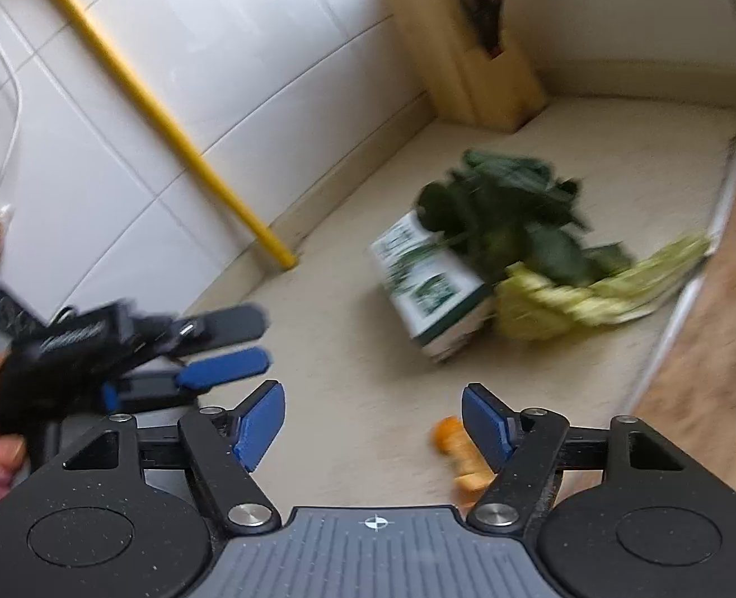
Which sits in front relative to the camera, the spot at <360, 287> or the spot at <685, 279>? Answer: spot at <685, 279>
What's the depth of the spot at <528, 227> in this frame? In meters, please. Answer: 0.25
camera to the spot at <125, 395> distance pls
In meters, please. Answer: 0.22
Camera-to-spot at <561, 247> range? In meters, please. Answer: 0.25
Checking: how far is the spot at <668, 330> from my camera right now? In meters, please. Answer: 0.21
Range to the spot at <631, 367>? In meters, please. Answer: 0.22
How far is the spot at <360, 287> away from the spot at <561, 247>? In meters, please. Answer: 0.22
